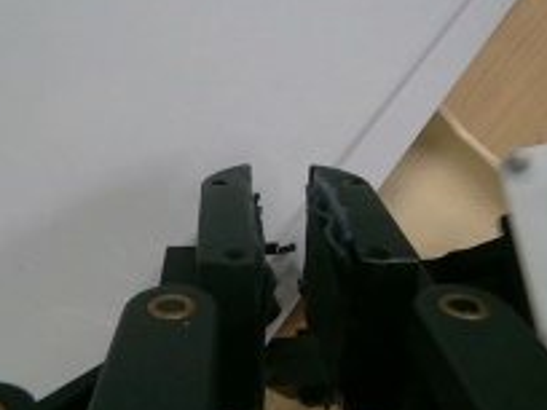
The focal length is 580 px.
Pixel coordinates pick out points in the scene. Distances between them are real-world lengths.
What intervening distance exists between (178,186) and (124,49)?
0.115 ft

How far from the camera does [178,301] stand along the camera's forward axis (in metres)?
0.072

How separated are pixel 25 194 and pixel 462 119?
312 millimetres

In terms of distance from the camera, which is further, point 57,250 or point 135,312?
point 57,250

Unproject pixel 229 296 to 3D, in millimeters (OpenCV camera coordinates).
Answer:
(-6, 12, 77)

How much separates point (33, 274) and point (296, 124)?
6.5cm

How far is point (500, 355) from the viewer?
6.6cm

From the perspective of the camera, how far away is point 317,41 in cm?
14.3

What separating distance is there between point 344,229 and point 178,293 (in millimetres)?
26

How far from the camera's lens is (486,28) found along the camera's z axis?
0.152 m

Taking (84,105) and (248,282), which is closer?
(248,282)

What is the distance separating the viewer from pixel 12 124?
4.51 inches

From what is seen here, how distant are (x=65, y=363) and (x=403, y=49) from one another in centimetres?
10.7

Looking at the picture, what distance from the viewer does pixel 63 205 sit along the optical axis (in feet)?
0.370

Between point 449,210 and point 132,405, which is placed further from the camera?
point 449,210

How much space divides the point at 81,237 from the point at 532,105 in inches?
13.97

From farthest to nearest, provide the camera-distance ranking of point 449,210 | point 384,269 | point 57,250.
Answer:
point 449,210 > point 57,250 > point 384,269

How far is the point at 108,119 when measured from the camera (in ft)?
0.399

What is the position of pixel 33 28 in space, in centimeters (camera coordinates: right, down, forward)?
(-5.2, -3.9, 12.3)

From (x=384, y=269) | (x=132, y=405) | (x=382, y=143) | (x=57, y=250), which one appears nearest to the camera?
(x=132, y=405)

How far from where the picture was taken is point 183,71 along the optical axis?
130mm

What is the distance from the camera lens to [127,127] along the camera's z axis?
12.2cm

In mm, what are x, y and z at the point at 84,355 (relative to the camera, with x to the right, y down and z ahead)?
(-33, 26, 99)
